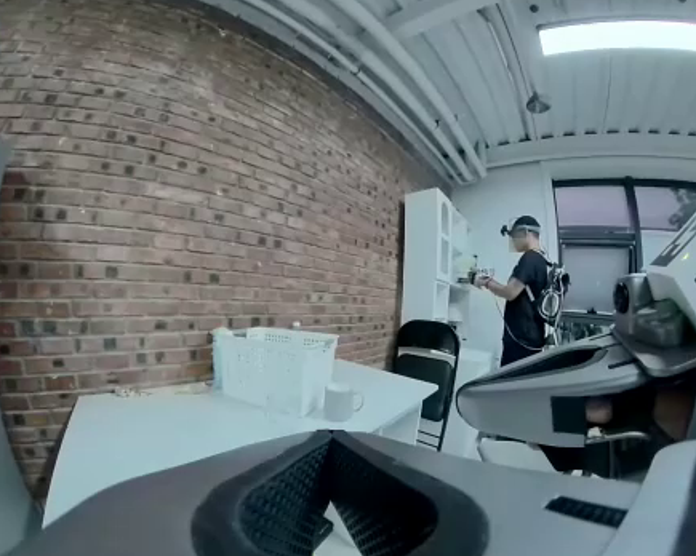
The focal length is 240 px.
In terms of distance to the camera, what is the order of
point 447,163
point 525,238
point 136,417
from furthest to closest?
1. point 447,163
2. point 525,238
3. point 136,417

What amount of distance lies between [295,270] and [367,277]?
0.560 metres

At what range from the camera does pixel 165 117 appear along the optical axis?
698 millimetres

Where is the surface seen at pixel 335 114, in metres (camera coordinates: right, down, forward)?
(-0.063, -1.016, 1.379)

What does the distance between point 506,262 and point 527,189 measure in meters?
0.857

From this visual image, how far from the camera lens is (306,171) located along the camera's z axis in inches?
47.36

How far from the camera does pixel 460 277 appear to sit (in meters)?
2.045

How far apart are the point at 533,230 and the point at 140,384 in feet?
8.350

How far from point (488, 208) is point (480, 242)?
0.400m

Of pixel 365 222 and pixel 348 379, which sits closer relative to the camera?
pixel 348 379

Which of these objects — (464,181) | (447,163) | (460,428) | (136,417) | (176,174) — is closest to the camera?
(136,417)

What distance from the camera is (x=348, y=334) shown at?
140.2 centimetres

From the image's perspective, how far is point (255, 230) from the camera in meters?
0.984

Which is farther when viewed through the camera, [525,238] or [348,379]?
[525,238]

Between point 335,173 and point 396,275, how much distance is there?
0.850 meters

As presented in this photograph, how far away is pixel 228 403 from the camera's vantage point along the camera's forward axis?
24.58 inches

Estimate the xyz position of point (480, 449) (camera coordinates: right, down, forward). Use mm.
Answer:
(640, 772, 882)

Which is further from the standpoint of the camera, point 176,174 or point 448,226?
point 448,226

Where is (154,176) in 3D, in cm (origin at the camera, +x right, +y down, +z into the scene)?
(-66.4, -38.3, 68.4)

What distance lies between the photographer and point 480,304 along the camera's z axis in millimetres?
2383

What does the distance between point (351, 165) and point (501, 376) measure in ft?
5.044

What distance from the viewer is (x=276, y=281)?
1.051 metres

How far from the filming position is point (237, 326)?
905 mm
